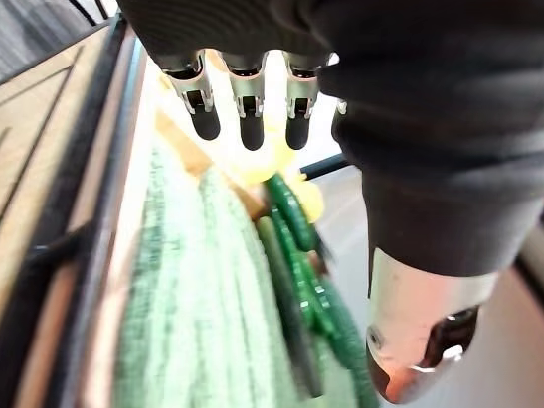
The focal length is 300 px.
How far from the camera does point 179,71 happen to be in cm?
11.9

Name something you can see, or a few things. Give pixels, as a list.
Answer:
- green gourds (197, 318)

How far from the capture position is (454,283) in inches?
3.37

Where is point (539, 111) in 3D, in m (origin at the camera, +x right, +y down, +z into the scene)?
(0.046, -0.016, 0.050)

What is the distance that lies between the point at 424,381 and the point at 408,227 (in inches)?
3.51

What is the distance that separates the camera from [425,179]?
0.06 meters

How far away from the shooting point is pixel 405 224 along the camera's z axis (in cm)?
8.1

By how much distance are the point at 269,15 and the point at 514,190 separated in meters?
0.07

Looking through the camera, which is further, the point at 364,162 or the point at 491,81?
the point at 364,162

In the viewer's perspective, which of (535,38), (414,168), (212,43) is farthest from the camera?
(212,43)

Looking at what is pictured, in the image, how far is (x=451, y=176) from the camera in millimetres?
61

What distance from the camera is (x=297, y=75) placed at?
0.14m

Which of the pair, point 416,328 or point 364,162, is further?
point 416,328

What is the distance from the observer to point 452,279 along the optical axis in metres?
0.09

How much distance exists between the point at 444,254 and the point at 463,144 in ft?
0.12

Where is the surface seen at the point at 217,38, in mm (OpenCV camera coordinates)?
(-14, -44, 83)

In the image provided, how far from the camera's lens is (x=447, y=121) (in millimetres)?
55

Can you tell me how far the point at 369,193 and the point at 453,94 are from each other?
38mm
